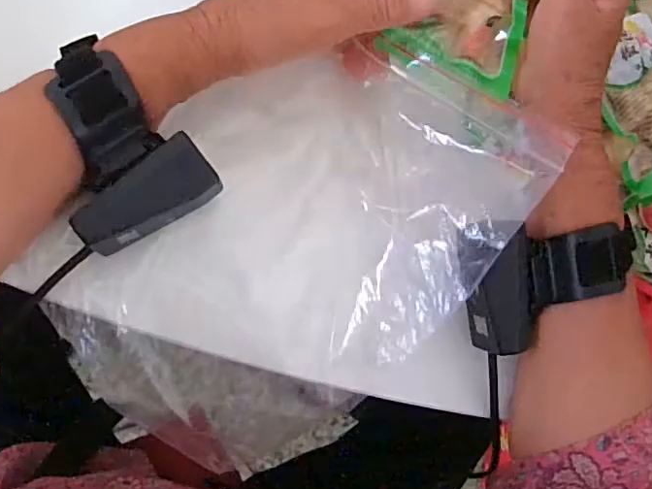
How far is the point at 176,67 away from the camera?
0.846 feet

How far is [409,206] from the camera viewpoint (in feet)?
1.01

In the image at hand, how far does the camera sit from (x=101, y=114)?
24.6 cm

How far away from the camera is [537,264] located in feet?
1.00

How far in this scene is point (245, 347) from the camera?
29.8 centimetres

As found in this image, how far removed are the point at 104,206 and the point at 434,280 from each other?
0.17 m

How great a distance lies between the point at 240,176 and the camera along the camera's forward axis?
308 mm

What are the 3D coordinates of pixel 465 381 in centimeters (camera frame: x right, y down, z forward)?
(7.7, 7.7, 31.9)

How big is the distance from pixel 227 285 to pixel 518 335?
6.02 inches

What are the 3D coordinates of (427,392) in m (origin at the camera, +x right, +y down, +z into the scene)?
(0.056, 0.081, 0.316)

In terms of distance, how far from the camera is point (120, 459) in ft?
1.50

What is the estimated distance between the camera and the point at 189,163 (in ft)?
0.89

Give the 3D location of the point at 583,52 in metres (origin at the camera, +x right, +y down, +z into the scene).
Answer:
(0.133, -0.090, 0.270)

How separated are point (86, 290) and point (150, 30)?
0.13 meters

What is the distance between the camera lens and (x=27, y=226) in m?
0.24
